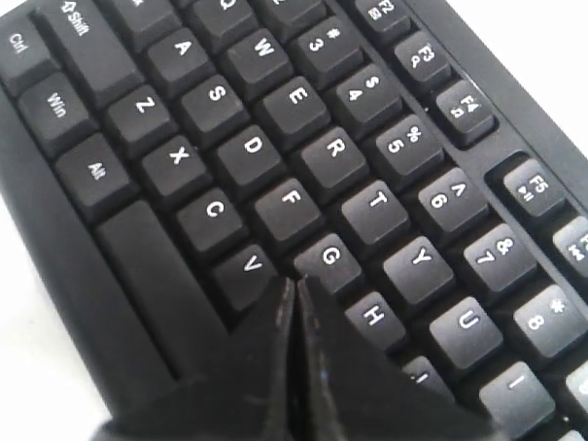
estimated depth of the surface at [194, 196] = 13 centimetres.
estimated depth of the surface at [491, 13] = 16 centimetres.
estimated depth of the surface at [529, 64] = 16 centimetres.
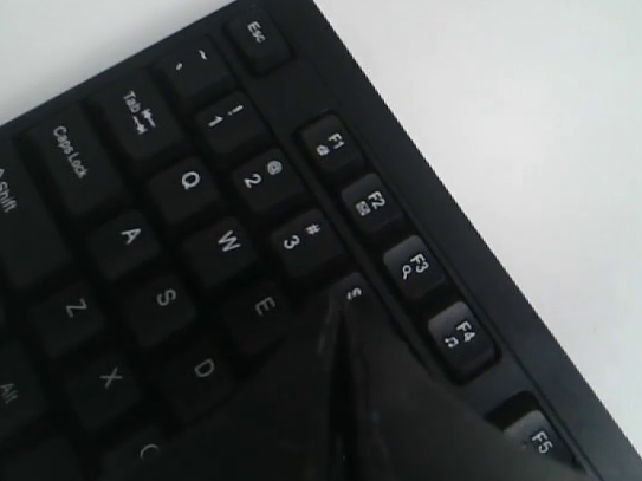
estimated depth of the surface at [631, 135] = 17 centimetres.
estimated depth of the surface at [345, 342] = 10 centimetres.
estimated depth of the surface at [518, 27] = 18 centimetres.
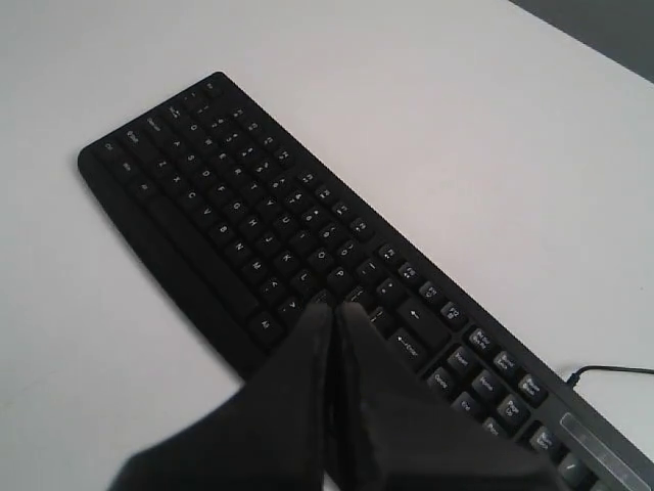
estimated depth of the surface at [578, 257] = 38 centimetres.
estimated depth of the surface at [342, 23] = 50 centimetres.
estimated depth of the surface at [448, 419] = 7 centimetres.
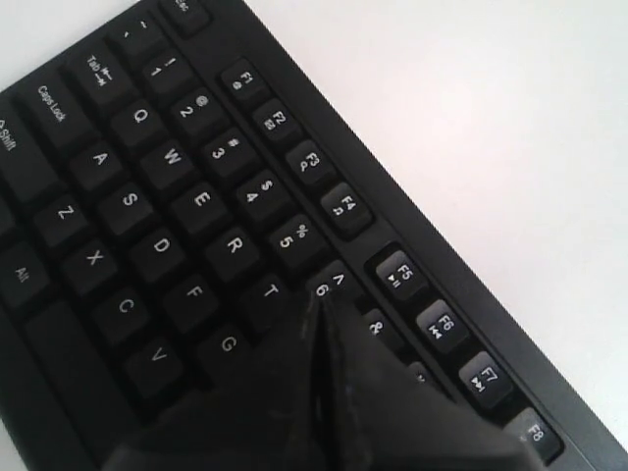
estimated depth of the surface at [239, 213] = 16 centimetres.
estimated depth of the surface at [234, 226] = 16 centimetres.
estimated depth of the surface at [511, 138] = 19 centimetres.
